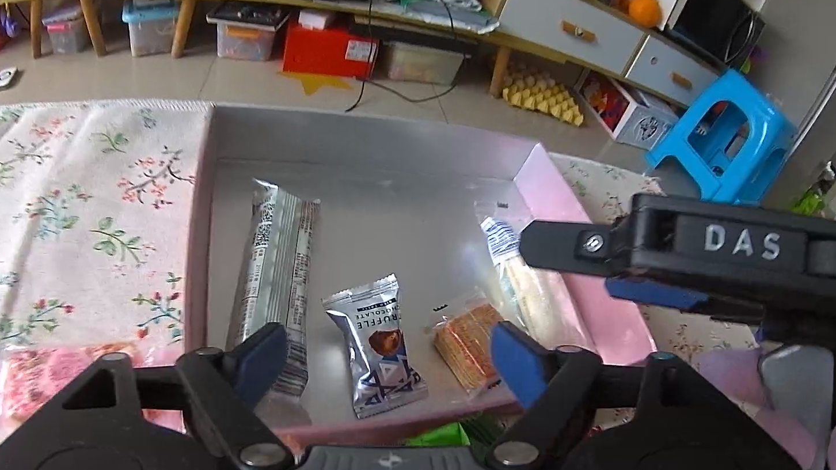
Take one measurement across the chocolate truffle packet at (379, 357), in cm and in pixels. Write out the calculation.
Physical size ≈ 6.2 cm
Opposite edges: (358, 286), (394, 408)
Apparent size = √((394 − 358)² + (408 − 286)²) = 127 px
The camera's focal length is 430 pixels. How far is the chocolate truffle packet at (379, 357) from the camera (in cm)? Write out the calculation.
Depth = focal length × physical size ÷ apparent size = 430 × 6.2 ÷ 127 = 21.0 cm
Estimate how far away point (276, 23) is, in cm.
89.6
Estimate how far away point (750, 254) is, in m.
0.070
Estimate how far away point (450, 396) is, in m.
0.203
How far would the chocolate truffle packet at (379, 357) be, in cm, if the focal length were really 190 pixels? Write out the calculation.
Depth = focal length × physical size ÷ apparent size = 190 × 6.2 ÷ 127 = 9.3 cm
